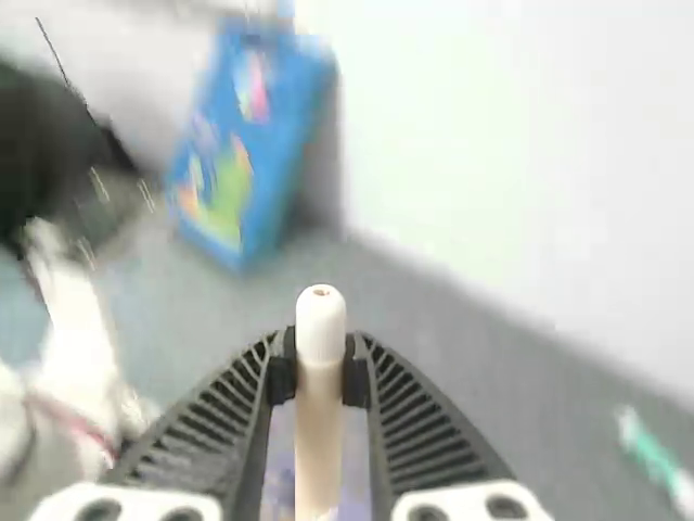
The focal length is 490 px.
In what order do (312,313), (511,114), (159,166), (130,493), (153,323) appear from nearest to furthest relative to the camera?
(130,493) → (312,313) → (511,114) → (153,323) → (159,166)

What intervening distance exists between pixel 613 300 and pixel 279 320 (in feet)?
1.18

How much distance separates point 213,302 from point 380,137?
297 mm

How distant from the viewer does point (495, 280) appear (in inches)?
21.89

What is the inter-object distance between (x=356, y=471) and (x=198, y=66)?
1.869ft

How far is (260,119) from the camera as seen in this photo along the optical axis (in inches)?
24.26

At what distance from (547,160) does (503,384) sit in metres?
0.22

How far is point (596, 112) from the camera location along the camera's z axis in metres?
0.41

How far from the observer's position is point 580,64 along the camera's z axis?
0.40m

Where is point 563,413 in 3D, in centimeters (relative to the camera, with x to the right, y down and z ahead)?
(20.7, 14.7, 46.2)

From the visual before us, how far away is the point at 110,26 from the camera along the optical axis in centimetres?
79.3

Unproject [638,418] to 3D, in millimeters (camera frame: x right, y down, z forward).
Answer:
(270, 148, 450)

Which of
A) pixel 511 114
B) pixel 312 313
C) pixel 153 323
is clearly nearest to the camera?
pixel 312 313

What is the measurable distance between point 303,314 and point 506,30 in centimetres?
39.6

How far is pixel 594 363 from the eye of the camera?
50.4 cm

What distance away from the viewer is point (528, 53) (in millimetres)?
421

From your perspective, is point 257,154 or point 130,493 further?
point 257,154

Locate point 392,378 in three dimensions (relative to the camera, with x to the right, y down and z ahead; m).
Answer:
(0.012, 0.028, 0.113)

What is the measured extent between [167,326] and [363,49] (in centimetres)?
39.6

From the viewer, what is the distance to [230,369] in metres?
0.11

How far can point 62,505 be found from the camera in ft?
0.23

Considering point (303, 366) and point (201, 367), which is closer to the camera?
point (303, 366)
